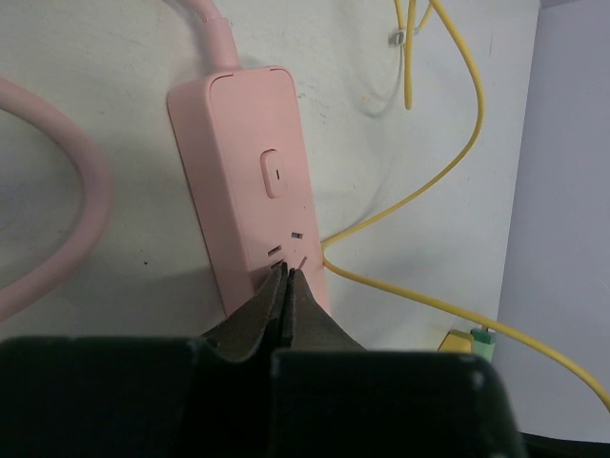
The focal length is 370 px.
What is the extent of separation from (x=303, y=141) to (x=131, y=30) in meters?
0.071

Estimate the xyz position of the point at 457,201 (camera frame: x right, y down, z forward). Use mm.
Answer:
(164, -32, 397)

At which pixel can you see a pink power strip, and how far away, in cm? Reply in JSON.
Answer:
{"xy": [253, 182], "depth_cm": 13.4}

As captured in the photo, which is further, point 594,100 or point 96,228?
point 594,100

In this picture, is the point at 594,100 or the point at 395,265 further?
the point at 594,100

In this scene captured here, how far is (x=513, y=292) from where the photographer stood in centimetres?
70.5

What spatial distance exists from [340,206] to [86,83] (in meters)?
0.148

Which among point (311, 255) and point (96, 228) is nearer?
point (96, 228)

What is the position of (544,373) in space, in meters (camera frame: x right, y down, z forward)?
(0.444, 0.261, 0.678)

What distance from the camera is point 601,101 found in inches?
24.02

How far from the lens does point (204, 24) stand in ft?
0.460

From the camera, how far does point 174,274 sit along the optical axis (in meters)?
0.146

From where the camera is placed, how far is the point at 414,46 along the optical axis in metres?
0.274

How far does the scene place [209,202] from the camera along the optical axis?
137 millimetres

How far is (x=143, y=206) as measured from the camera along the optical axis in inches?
5.20

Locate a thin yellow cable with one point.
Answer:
(451, 166)

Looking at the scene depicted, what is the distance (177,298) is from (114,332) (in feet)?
0.085

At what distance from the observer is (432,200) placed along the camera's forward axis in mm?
341

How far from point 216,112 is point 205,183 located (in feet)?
0.087
